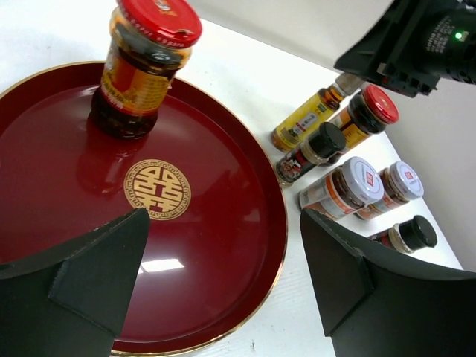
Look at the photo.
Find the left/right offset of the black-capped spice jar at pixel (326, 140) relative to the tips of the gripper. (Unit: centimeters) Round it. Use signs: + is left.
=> -11
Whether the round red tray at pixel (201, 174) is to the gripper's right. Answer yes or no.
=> No.
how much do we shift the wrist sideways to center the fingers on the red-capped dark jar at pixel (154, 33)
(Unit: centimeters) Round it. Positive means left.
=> 5
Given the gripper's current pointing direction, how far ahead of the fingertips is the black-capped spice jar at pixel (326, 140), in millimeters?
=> 167
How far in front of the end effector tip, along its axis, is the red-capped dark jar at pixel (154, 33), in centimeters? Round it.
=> 13
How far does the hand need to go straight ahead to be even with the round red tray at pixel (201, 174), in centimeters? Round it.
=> 14
